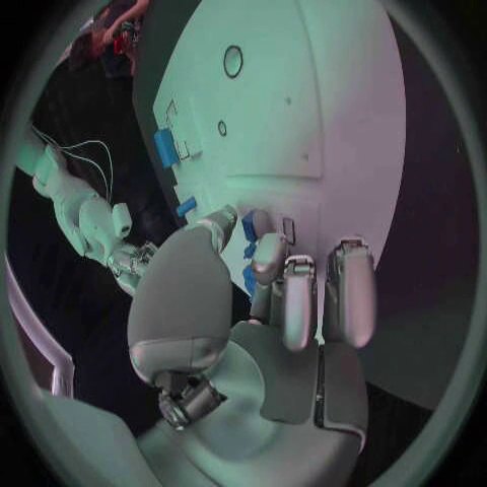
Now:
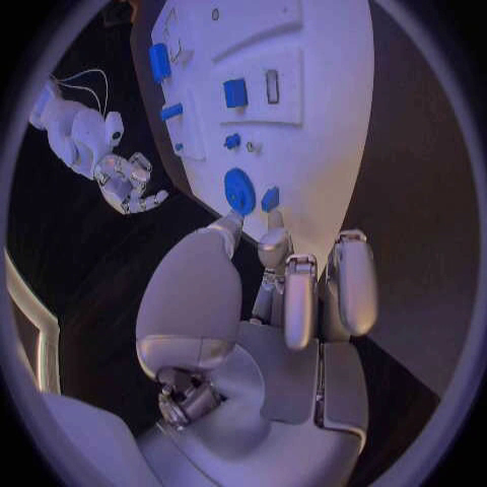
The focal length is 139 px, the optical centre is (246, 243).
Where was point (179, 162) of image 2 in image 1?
hidden
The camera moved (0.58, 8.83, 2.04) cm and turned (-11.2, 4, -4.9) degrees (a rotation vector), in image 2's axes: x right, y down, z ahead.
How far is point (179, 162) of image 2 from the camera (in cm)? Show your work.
In image 1: hidden, so can't triangulate
Estimated depth ≈ 37.1 cm
